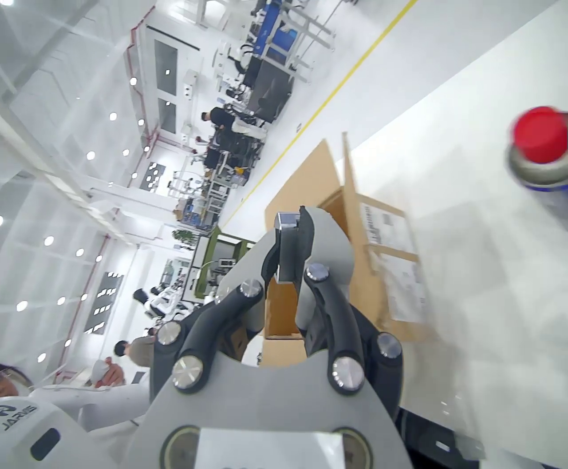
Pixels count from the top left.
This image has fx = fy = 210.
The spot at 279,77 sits 3705mm from the camera.
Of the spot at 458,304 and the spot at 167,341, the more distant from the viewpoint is the spot at 458,304.
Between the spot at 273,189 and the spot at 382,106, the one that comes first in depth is the spot at 382,106.
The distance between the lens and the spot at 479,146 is 317mm.
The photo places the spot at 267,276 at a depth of 99mm.
